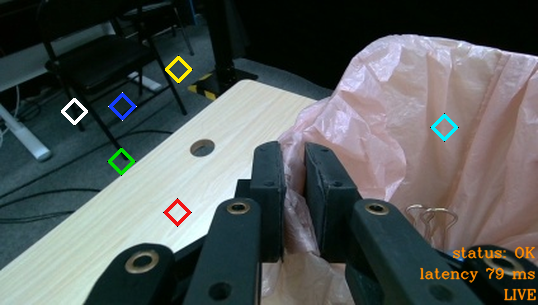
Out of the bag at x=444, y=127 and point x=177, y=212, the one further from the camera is point x=177, y=212.
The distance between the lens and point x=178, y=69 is 2.03 m.
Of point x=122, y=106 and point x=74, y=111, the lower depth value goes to point x=74, y=111.
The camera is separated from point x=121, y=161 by 1.42 m.
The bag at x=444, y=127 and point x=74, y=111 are 1.70 m apart.
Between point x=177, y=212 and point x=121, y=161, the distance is 1.15 m.
